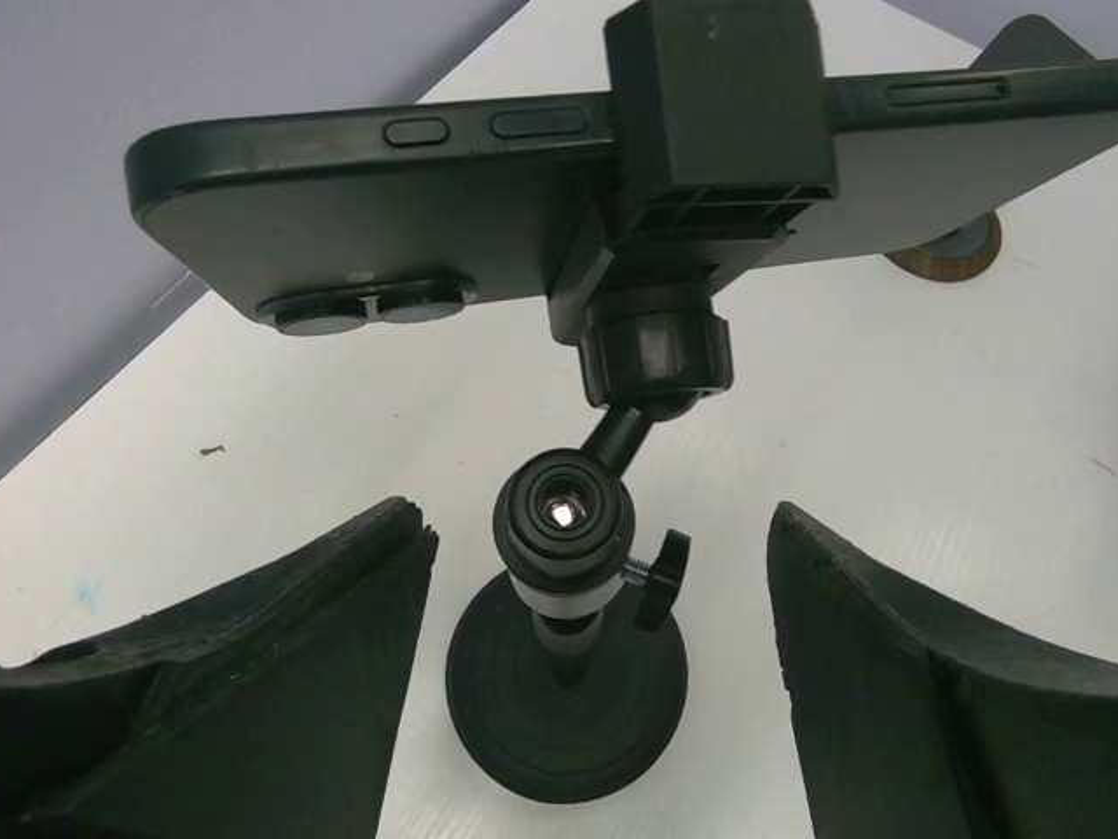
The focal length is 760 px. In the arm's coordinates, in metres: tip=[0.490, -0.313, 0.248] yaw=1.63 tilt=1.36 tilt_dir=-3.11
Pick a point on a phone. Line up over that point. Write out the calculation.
Phone: at (311, 201)
Where the gripper would land: (594, 512)
Offset right in the picture ≈ -0.037 m
Offset up in the picture ≈ 0.012 m
Picture right, in the arm's axes = (cos(yaw), sin(yaw)) = (cos(1.63), sin(1.63)) = (-0.059, 0.998)
Picture up, in the arm's axes = (-sin(yaw), cos(yaw)) = (-0.998, -0.059)
Move = offset right * picture right + offset up * picture up = -0.037 * (-0.059, 0.998) + 0.012 * (-0.998, -0.059) = (-0.010, -0.038) m
Target = tip + move = (0.490, -0.313) + (-0.010, -0.038) = (0.480, -0.351) m
Distance to move = sqrt((-0.010)^2 + (-0.038)^2) = 0.039 m
Lined up before moving (within 0.02 m)? 0.039 >= 0.02, so no
